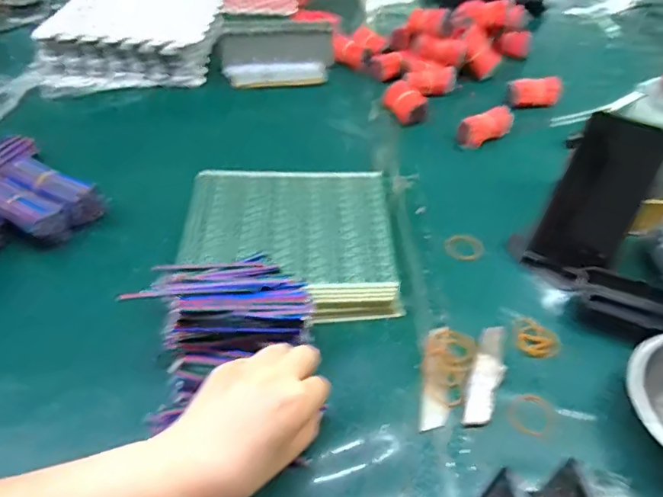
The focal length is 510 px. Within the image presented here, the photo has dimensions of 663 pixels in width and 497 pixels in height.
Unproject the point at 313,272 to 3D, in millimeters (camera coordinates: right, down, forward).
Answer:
(-16, 21, 453)

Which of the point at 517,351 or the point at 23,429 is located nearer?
the point at 23,429

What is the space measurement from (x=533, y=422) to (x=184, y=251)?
331 millimetres

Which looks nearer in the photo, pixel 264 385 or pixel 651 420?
pixel 264 385

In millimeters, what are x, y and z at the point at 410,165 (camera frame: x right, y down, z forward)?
(97, -102, 622)

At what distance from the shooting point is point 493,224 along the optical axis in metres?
0.548

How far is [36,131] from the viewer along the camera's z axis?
671mm

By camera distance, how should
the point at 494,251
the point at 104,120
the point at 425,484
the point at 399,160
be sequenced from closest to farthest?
the point at 425,484 < the point at 494,251 < the point at 399,160 < the point at 104,120

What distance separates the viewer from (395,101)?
692 mm

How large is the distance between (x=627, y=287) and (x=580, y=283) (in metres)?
0.047

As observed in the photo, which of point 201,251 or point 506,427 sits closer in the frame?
point 506,427

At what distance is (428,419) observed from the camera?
388 millimetres

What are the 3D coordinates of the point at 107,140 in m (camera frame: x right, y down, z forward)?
(-0.306, -0.148, 0.693)

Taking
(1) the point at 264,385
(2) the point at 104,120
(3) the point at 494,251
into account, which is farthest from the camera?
(2) the point at 104,120

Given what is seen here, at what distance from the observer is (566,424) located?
389 millimetres

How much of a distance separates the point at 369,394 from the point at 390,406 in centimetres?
1.9

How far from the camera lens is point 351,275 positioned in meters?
0.454

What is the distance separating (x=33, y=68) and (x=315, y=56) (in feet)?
1.321

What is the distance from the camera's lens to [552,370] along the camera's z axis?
1.389 ft

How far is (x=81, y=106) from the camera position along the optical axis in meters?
0.707

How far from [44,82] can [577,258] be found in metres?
0.710

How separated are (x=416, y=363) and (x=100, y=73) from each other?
61.7 cm

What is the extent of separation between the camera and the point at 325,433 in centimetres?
38.0
